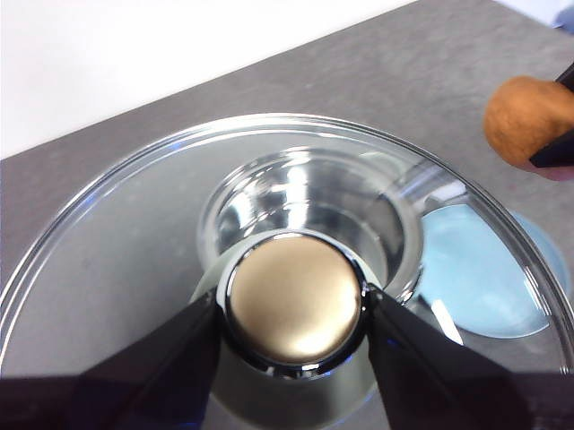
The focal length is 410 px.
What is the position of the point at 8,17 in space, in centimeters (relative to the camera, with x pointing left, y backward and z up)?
(39.7, -56.3, 27.6)

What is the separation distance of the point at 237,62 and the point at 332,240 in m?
0.811

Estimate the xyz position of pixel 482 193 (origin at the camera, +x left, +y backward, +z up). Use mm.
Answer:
(-95, -206, 11)

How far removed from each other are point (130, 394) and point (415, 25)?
1.038 m

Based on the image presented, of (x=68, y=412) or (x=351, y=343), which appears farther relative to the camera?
(x=351, y=343)

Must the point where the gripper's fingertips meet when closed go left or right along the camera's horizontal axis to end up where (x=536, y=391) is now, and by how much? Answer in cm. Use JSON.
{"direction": "right", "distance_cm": 3.3}

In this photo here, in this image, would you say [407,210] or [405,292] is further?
[407,210]

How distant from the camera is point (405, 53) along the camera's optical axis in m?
0.874

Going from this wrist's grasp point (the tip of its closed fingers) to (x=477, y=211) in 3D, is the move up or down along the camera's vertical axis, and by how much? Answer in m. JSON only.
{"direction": "up", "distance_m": 0.029}

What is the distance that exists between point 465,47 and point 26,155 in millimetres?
886

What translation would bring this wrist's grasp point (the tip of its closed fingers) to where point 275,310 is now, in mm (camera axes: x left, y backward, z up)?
(5, 24, 1)

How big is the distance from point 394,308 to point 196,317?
0.053 meters

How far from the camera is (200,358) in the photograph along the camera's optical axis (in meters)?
0.106

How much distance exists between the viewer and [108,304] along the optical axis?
0.515 m

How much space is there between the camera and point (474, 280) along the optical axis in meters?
0.523

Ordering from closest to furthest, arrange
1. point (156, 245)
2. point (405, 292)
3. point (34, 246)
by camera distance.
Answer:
point (34, 246) < point (405, 292) < point (156, 245)

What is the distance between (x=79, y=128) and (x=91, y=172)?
12.2 cm

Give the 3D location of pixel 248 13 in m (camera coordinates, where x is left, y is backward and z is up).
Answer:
(0.087, -0.790, 0.390)

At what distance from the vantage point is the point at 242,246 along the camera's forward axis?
12.2 centimetres

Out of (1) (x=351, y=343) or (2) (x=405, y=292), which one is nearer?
(1) (x=351, y=343)

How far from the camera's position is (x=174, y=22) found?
716 mm

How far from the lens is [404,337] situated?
0.314 feet

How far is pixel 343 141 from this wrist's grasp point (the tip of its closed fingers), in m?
0.130

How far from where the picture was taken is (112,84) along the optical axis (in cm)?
72.5

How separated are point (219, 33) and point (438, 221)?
1.770 feet

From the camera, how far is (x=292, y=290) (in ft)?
0.366

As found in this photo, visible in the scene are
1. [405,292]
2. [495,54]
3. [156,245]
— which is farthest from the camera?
[495,54]
